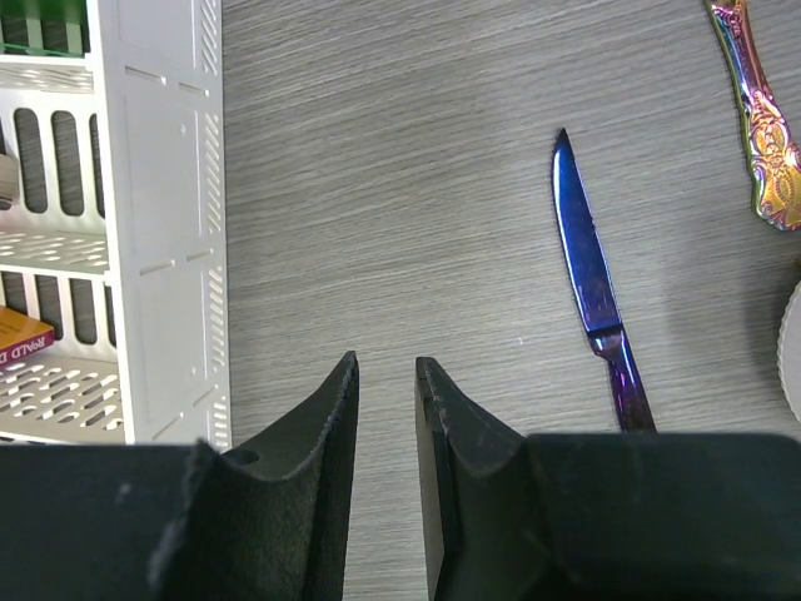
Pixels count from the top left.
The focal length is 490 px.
gripper lateral delta to the fancy knife located at <771, 150> (cm) = right 17.7
the fancy knife located at <771, 150> distance along gripper axis (cm) = 11.6
